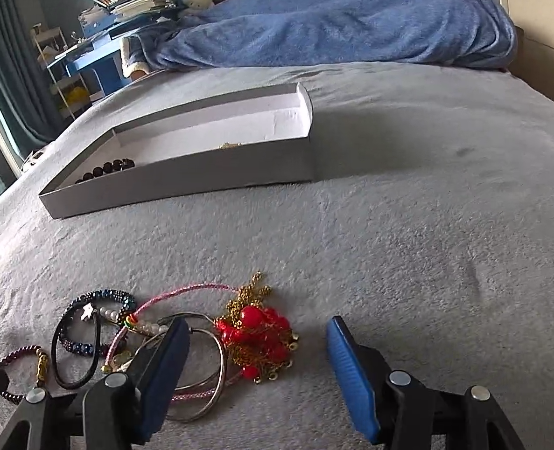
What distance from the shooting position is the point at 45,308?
0.518 ft

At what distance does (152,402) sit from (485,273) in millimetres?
172

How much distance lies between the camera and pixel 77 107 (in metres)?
1.70

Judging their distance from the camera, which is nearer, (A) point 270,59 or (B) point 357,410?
(B) point 357,410

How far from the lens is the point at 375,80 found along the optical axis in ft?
1.56

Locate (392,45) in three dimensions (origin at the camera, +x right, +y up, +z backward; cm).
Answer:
(34.6, 53.2, -67.5)

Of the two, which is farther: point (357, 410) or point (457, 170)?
point (457, 170)

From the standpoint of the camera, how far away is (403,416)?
2.11 inches

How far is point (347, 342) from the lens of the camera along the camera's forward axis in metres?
0.09

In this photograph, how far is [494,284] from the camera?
0.12 m

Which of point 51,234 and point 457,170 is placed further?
point 51,234

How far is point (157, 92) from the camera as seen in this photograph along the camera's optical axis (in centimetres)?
72.3

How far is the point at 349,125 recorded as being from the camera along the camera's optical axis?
307 mm

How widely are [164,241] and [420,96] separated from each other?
1.419ft

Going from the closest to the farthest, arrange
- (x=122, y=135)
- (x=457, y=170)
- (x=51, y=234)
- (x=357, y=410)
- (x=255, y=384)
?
(x=357, y=410)
(x=255, y=384)
(x=457, y=170)
(x=51, y=234)
(x=122, y=135)

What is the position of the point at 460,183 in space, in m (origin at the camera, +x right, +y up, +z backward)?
(0.150, 0.037, -0.198)

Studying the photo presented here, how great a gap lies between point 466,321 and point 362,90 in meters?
0.41

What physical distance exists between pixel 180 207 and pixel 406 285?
175 millimetres

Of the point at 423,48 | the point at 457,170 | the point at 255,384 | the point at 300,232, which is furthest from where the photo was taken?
the point at 423,48

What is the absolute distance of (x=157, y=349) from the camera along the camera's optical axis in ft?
0.28

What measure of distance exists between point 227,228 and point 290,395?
0.12 m

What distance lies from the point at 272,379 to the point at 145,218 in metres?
0.17

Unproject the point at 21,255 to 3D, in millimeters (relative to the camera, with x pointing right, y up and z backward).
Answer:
(-279, -25, -222)
